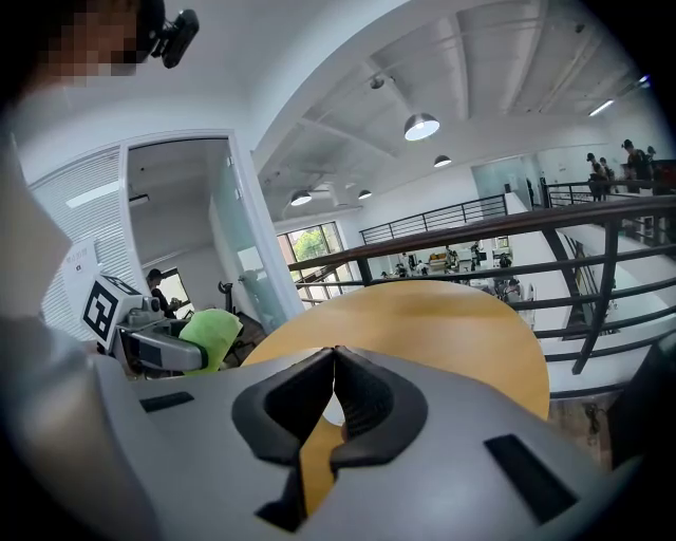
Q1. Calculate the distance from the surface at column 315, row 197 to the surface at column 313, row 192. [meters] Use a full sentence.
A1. The distance from the surface at column 315, row 197 to the surface at column 313, row 192 is 0.22 meters.

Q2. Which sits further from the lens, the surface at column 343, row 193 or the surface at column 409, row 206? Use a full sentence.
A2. Measured from the camera, the farther of the surface at column 409, row 206 and the surface at column 343, row 193 is the surface at column 409, row 206.

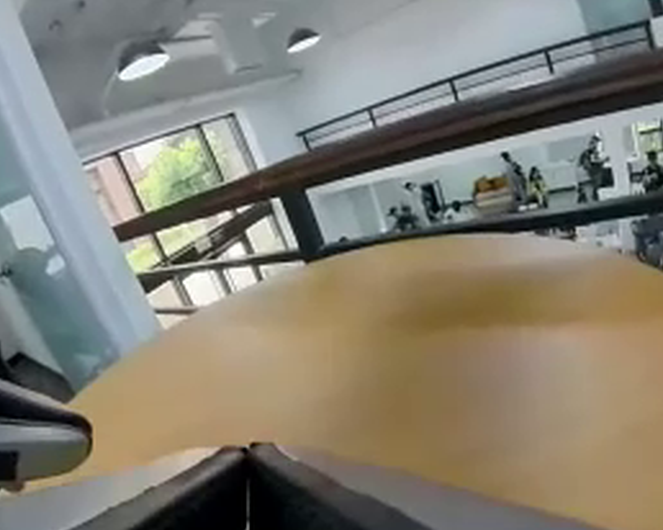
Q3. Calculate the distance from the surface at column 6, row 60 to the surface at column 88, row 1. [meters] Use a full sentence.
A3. The distance from the surface at column 6, row 60 to the surface at column 88, row 1 is 3.25 meters.

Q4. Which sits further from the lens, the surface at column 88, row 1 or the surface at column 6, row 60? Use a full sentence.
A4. Measured from the camera, the farther of the surface at column 6, row 60 and the surface at column 88, row 1 is the surface at column 88, row 1.

